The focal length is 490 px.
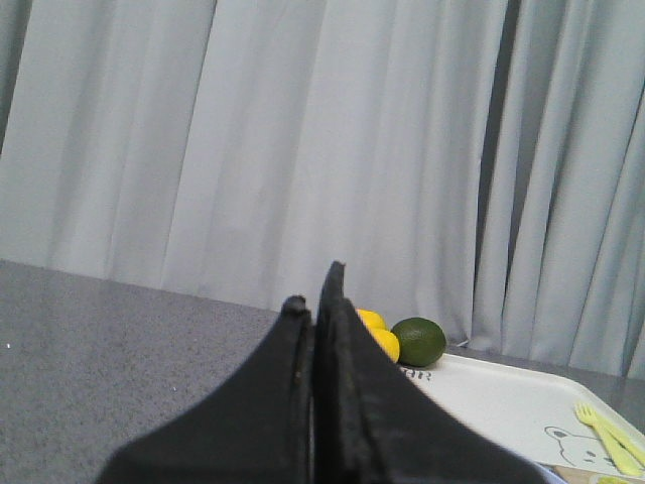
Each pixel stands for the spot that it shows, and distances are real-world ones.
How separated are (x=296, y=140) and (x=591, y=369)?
2.094 feet

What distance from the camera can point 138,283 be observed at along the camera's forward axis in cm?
81.9

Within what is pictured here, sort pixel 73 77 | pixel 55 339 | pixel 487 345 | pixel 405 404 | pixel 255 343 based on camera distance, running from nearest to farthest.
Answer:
pixel 405 404, pixel 55 339, pixel 255 343, pixel 73 77, pixel 487 345

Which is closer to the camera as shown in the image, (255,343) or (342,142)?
(255,343)

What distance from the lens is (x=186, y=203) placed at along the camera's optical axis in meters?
0.802

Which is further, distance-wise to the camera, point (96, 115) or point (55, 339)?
point (96, 115)

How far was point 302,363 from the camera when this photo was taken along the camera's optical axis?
94 millimetres

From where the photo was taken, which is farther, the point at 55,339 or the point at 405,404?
the point at 55,339

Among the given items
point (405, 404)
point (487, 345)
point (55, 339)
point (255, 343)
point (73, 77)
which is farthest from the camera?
point (487, 345)

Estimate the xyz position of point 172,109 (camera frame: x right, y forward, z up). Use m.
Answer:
(-0.240, 0.791, 0.176)

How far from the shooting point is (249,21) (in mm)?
778

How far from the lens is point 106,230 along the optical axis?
2.647 ft

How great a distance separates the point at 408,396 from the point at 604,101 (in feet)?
2.860

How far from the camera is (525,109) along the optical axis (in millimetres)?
808

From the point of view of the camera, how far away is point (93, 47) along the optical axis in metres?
0.776

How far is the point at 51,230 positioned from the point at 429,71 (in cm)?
66.0

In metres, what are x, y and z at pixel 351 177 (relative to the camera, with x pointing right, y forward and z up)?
(0.046, 0.809, 0.068)

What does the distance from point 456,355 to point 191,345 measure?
0.387m

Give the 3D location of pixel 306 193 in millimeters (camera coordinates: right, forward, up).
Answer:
(-27, 815, 44)

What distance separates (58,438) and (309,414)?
0.393 metres

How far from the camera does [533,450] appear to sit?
530mm

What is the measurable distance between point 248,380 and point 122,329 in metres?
0.617

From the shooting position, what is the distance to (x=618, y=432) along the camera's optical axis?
1.980ft
